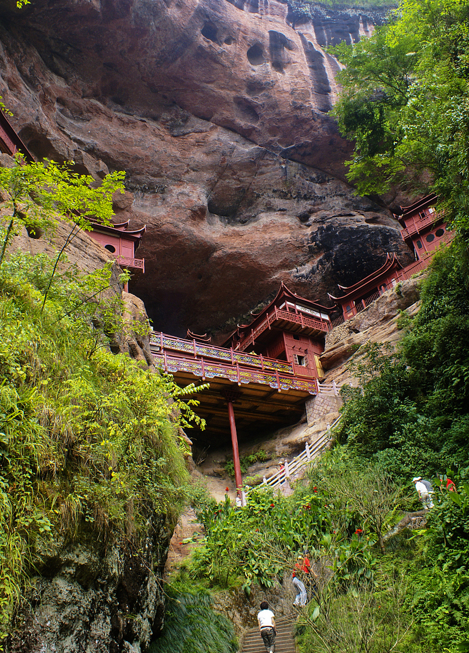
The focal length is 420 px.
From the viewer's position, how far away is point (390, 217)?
27.9 meters

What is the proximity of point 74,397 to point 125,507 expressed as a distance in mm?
1627

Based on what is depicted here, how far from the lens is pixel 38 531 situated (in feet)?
14.2

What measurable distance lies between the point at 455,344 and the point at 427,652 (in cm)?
730

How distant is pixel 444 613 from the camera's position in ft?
19.7

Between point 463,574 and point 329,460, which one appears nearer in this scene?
point 463,574

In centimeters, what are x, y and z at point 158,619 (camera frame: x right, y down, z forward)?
(-123, 476, 672)

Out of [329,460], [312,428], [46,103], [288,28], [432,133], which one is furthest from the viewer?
[288,28]

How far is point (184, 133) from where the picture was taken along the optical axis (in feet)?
92.3

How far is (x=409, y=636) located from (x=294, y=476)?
8.15 m

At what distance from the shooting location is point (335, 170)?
29.5m

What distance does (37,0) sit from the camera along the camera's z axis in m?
21.9

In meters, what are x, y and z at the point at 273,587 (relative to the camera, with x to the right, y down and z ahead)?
(0.87, 5.83, 9.32)

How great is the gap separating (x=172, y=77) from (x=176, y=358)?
812 inches

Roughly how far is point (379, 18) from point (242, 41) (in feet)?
45.2

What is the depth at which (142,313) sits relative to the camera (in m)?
13.7

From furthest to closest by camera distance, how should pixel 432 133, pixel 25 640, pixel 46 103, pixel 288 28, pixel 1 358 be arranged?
pixel 288 28
pixel 46 103
pixel 432 133
pixel 1 358
pixel 25 640

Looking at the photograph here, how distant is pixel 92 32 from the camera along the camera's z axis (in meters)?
24.6

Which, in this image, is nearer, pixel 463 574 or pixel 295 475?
pixel 463 574

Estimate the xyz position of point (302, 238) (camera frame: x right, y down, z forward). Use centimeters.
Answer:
(421, -542, 2651)

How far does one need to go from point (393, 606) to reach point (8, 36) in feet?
92.9

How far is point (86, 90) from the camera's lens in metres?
25.7
